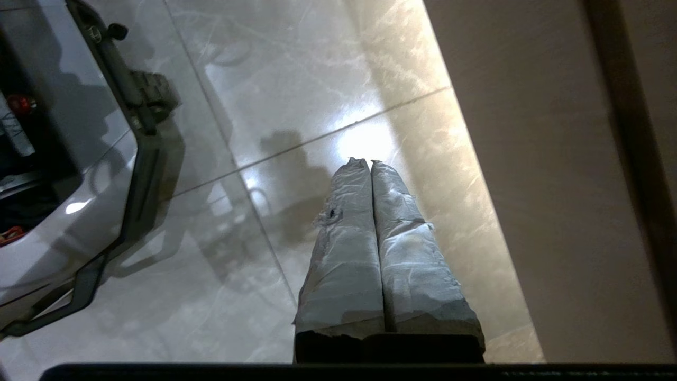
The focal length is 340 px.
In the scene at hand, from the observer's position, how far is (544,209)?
396mm

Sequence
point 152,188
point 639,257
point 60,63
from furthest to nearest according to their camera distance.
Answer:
point 152,188, point 60,63, point 639,257

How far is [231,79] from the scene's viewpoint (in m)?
0.706

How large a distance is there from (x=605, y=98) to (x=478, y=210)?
0.522 metres

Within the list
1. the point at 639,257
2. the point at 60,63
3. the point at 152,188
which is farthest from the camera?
the point at 152,188

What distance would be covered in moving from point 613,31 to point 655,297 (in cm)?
21.9

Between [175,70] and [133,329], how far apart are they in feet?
1.924

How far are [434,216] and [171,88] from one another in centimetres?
61.9

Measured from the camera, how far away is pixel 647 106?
0.742ft

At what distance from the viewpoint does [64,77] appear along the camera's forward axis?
0.461m

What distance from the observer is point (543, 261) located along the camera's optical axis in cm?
44.8

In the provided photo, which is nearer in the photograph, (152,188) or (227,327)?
(152,188)

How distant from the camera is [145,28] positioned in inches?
27.08

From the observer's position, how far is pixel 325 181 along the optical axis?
740mm

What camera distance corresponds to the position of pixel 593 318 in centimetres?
38.6

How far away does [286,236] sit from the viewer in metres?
0.751

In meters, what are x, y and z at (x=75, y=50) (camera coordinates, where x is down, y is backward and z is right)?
(-0.190, -0.456, -0.354)

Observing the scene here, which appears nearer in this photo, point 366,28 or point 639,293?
point 639,293

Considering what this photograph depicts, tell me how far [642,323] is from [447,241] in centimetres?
45.4

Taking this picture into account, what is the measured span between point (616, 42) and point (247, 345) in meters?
0.823

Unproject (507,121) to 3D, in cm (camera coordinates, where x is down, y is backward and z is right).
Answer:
(-8.2, -40.1, 19.8)

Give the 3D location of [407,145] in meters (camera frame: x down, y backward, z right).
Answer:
(-0.100, -0.732, 0.145)

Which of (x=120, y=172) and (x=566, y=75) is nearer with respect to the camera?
(x=566, y=75)
